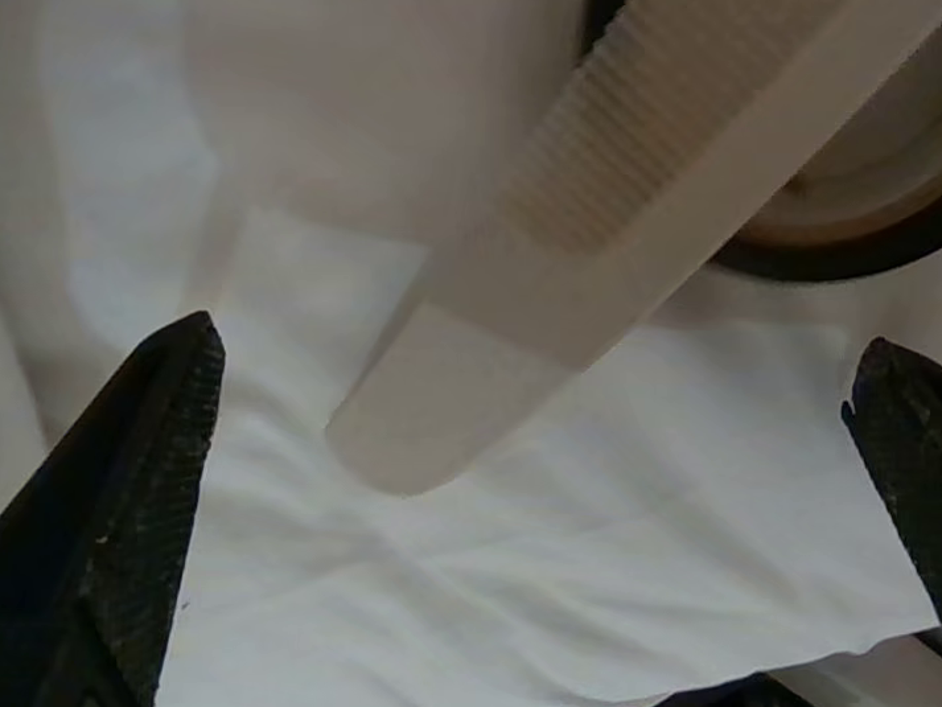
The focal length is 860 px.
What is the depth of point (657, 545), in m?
0.17
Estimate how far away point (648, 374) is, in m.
0.15
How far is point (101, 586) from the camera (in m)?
0.08
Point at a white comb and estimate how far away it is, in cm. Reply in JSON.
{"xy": [777, 15], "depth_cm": 9.3}
